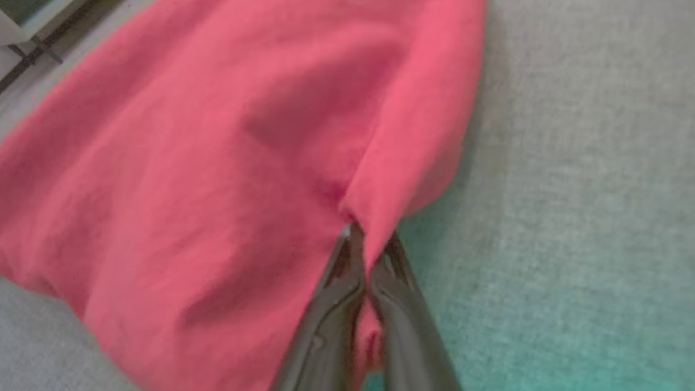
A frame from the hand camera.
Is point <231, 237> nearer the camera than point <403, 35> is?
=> yes
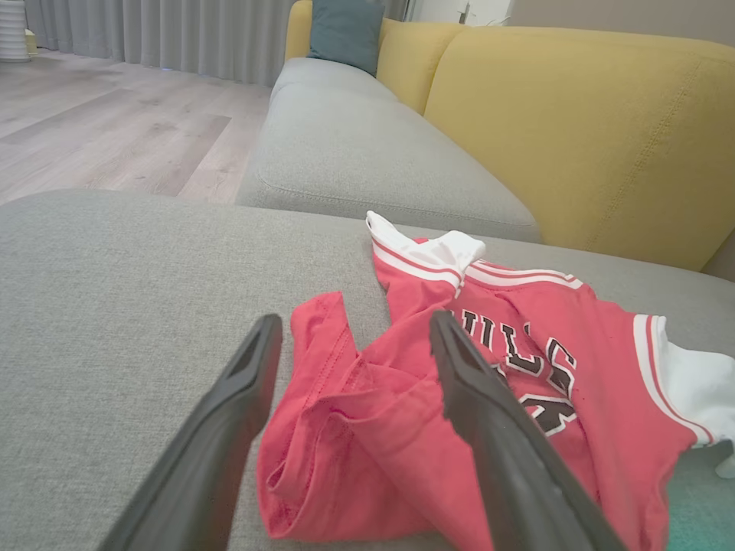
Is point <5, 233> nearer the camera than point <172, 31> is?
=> yes
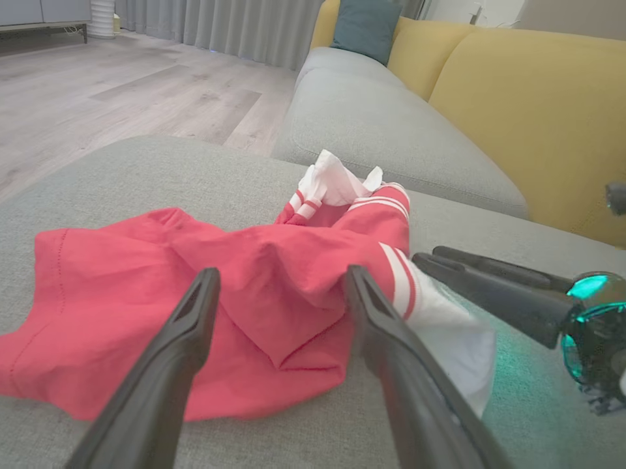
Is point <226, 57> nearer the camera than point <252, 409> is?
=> no
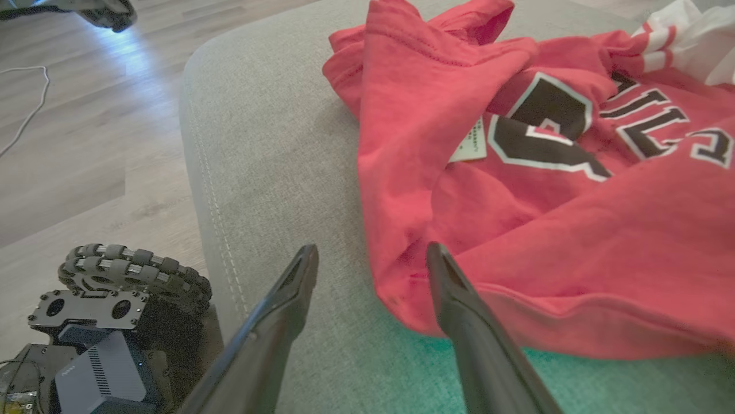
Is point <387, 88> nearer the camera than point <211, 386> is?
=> no
